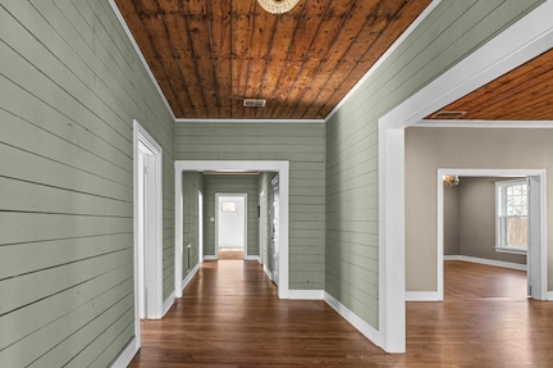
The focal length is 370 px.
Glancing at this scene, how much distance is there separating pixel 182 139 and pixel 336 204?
95.3 inches

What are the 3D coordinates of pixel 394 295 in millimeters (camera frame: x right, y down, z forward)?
(1043, 1016, 3433)

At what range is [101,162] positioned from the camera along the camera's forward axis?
2.25 m

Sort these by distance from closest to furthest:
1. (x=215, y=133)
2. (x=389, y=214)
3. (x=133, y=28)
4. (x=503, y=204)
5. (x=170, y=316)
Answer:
(x=133, y=28), (x=389, y=214), (x=170, y=316), (x=215, y=133), (x=503, y=204)

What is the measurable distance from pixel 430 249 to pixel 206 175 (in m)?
6.22

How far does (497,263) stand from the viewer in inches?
384

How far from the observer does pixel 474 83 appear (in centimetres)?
239

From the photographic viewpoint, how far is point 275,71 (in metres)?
3.84

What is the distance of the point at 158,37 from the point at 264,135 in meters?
2.71

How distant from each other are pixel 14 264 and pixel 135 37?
2.31 m

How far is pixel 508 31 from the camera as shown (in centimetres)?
204

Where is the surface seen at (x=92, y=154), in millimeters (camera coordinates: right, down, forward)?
(-1117, -179, 2101)

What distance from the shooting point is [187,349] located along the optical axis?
3223 mm

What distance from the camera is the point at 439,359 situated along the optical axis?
10.9 ft

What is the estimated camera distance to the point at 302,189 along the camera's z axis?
5.61 meters

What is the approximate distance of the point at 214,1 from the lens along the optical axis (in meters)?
2.58

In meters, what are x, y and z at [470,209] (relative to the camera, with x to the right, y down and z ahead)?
(5.08, 0.73, 10.61)

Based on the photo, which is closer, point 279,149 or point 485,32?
point 485,32

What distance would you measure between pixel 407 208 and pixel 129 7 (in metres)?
4.96

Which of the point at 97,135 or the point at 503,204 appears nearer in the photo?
the point at 97,135

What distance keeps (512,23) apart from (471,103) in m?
3.35

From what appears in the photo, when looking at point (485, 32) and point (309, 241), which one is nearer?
point (485, 32)

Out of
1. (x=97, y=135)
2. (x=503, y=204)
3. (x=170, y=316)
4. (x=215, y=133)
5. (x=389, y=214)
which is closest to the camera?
(x=97, y=135)
